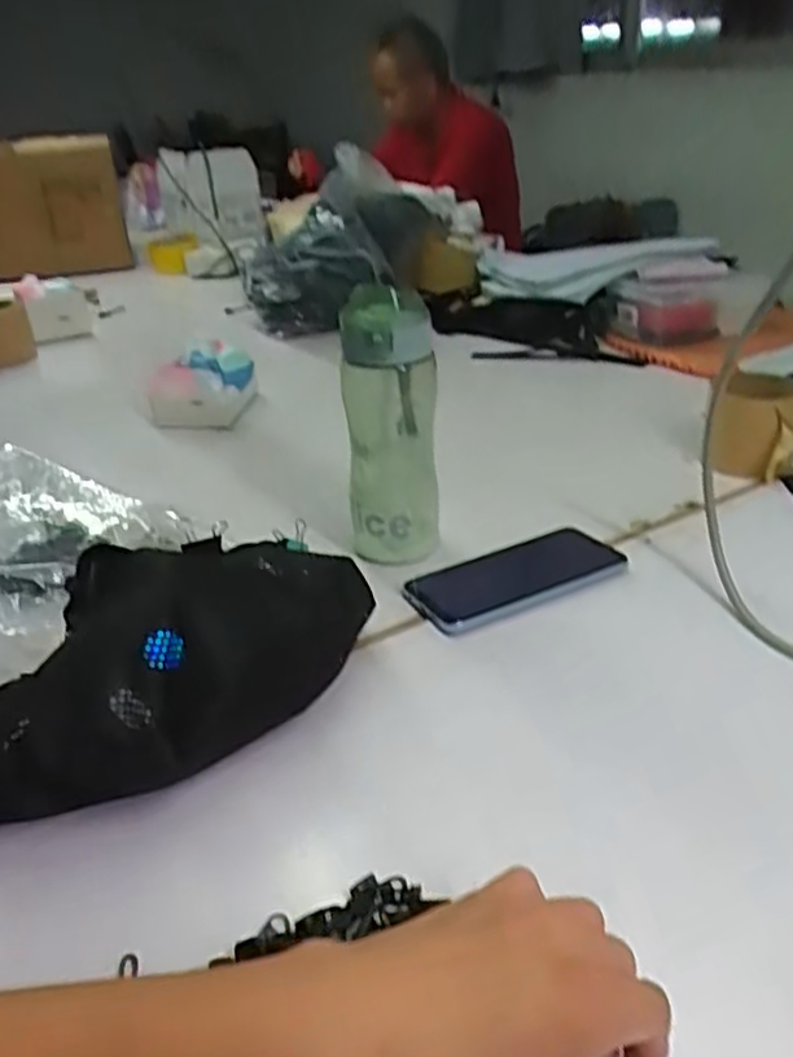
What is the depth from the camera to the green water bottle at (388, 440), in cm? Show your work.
Edges: (385, 284), (390, 564)
True size across the line of sight: about 21.5 cm
Size in pixels = sqrt((390 - 385)^2 + (564 - 284)^2) = 280 px
Focal length: about 790 px
Depth = focal length * true size / size in pixels = 790 * 21.5 / 280 = 60.7 cm
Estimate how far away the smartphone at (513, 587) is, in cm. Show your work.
Edges: (417, 613), (614, 548)
True size across the line of sight: about 15.7 cm
Size in pixels = sqrt((614 - 417)^2 + (613 - 548)^2) = 207 px
Depth = focal length * true size / size in pixels = 790 * 15.7 / 207 = 59.9 cm
